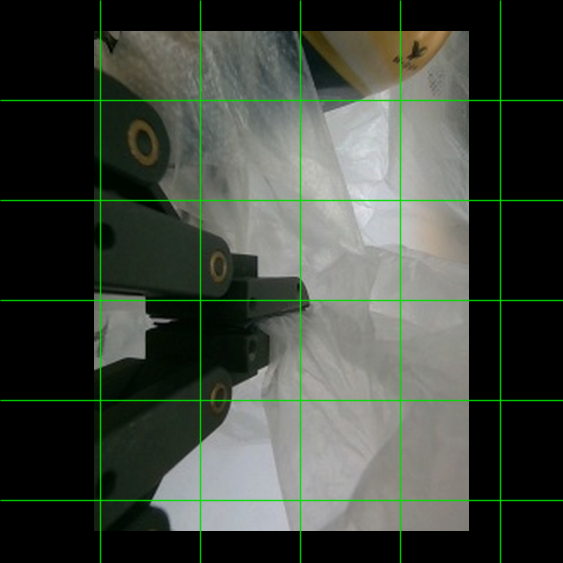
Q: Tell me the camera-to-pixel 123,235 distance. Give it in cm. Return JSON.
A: {"answer_cm": 5.1}
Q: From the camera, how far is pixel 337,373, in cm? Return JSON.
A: {"answer_cm": 9.8}
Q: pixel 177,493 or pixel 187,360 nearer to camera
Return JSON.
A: {"answer": "pixel 187,360"}
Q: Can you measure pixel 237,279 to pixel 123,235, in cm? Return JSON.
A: {"answer_cm": 3.4}
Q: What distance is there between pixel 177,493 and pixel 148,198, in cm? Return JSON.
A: {"answer_cm": 14.4}
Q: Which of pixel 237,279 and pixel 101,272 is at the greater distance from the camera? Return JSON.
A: {"answer": "pixel 237,279"}
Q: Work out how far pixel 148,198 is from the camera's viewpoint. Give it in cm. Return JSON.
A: {"answer_cm": 6.4}
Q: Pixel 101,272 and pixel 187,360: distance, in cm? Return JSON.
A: {"answer_cm": 3.8}
